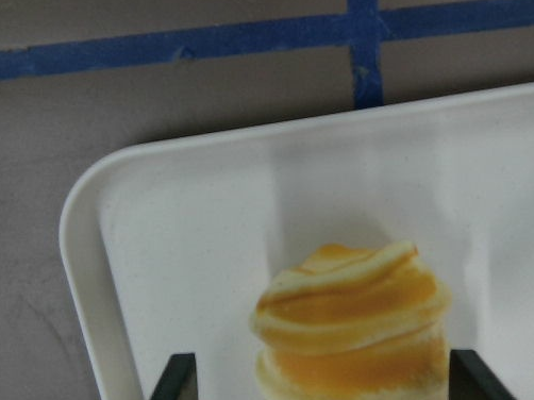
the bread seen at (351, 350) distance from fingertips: 2.0 centimeters
